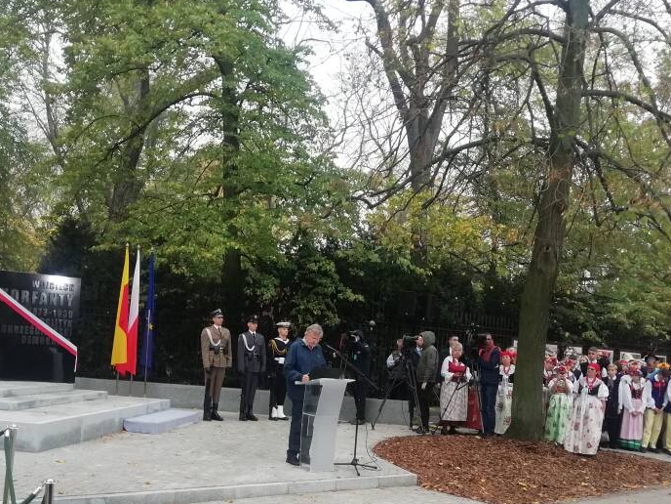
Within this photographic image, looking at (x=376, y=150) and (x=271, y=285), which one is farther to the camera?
(x=271, y=285)

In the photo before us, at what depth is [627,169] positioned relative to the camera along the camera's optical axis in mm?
12777

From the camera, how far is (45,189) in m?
22.4

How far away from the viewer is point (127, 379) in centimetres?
1723

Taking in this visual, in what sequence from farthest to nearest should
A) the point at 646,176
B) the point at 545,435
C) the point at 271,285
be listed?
the point at 271,285, the point at 545,435, the point at 646,176

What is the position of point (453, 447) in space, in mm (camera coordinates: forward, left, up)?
(13078, -1952, -3218)

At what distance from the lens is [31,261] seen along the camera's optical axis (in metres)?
26.8

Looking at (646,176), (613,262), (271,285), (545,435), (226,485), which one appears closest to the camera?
(226,485)

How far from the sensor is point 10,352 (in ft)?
42.3

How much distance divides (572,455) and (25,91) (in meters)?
20.2

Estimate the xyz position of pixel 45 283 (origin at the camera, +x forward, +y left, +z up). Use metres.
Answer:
(13.63, 4.93, -0.54)

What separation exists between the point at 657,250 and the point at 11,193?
18.9m

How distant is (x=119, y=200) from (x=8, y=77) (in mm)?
4958

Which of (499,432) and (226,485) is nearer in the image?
(226,485)

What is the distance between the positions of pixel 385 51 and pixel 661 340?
53.7ft

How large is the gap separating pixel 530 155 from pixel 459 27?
2652mm

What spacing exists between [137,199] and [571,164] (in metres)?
12.4

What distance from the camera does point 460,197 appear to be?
16.9 meters

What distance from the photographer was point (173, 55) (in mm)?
17172

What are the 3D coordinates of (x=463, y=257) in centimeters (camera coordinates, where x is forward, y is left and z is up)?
(2107, -341, -14)

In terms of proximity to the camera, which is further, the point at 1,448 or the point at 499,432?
the point at 499,432

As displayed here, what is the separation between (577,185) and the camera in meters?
13.4

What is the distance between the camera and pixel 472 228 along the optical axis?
62.9 feet
